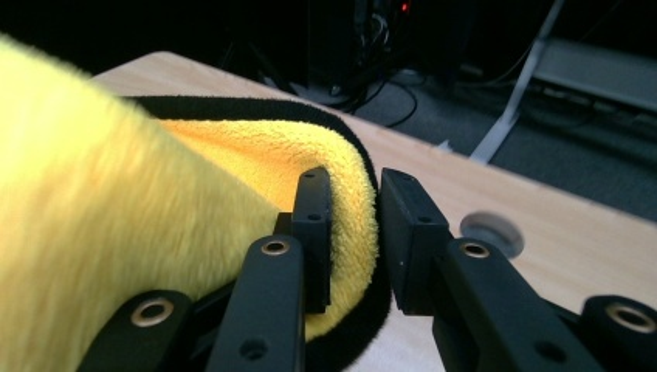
Verify: pixel (213, 242) has smaller depth from the camera than the small round grey disc at (490, 231). True or false? True
Verify: pixel (654, 157) has smaller depth from the camera than pixel (498, 199). True or false? False
Verify: pixel (90, 163) has smaller depth from the camera than pixel (245, 68). True or false? True
Verify: pixel (536, 168) has smaller depth from the camera than pixel (505, 87). True or false? True
